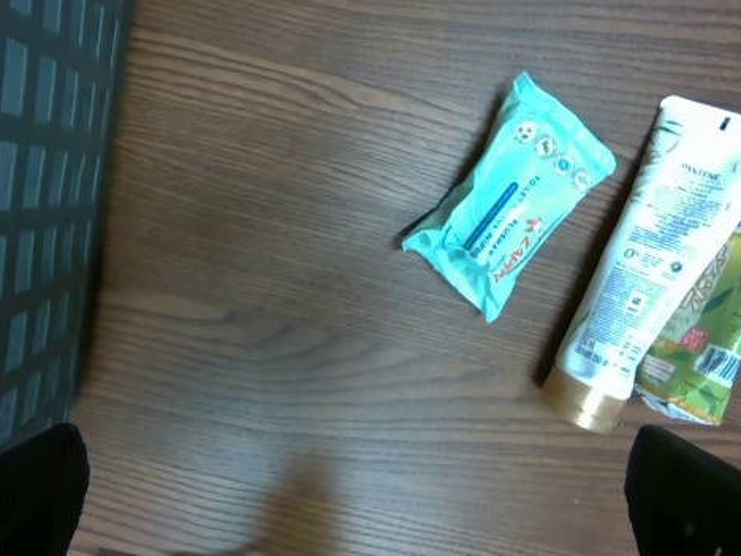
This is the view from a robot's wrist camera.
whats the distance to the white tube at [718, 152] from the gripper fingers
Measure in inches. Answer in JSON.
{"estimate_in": 12.9}

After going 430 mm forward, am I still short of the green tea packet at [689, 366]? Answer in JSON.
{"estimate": false}

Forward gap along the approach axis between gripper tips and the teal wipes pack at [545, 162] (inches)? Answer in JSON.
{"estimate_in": 9.1}

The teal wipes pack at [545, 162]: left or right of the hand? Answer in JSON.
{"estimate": "right"}

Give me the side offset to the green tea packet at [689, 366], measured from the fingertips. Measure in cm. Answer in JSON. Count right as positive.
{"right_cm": 20.3}

